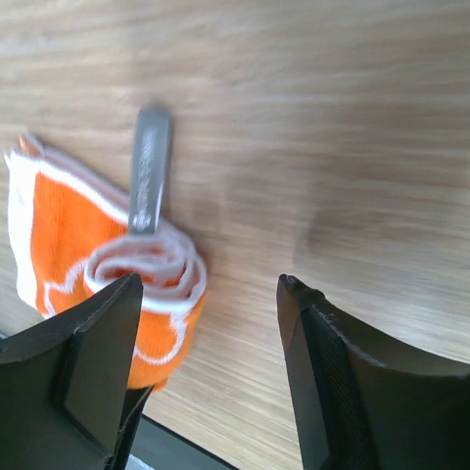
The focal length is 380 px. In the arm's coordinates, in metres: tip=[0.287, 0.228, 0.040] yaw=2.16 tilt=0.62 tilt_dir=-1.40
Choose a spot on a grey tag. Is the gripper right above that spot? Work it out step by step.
Grey tag: pixel (153, 129)
Going straight down, the gripper lands at: (243, 244)
Offset right in the image ≈ -0.041 m
Offset up in the image ≈ 0.044 m
Image right, in the arm's axes = (cos(yaw), sin(yaw)) = (cos(2.16), sin(2.16)) = (-0.556, 0.831)
Image up, in the arm's axes = (-sin(yaw), cos(yaw)) = (-0.831, -0.556)
Move = offset right · image right + offset up · image up = -0.041 · (-0.556, 0.831) + 0.044 · (-0.831, -0.556) = (-0.014, -0.059) m
New position = tip + move = (0.287, 0.228) + (-0.014, -0.059) = (0.273, 0.169) m
Length of the move = √((-0.014)² + (-0.059)²) = 0.061 m
Lined up (within 0.02 m)? 0.061 ≥ 0.02, so no
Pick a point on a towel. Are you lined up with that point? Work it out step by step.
Towel: pixel (72, 247)
Going straight down, the gripper lands at: (243, 244)
Offset right in the image ≈ -0.098 m
Offset up in the image ≈ -0.032 m
Image right, in the arm's axes = (cos(yaw), sin(yaw)) = (cos(2.16), sin(2.16)) = (-0.556, 0.831)
Image up, in the arm's axes = (-sin(yaw), cos(yaw)) = (-0.831, -0.556)
Move = offset right · image right + offset up · image up = -0.098 · (-0.556, 0.831) + (-0.032) · (-0.831, -0.556) = (0.081, -0.064) m
New position = tip + move = (0.287, 0.228) + (0.081, -0.064) = (0.368, 0.164) m
Length of the move = √(0.081² + (-0.064)²) = 0.103 m
Lined up (within 0.02 m)? 0.103 ≥ 0.02, so no
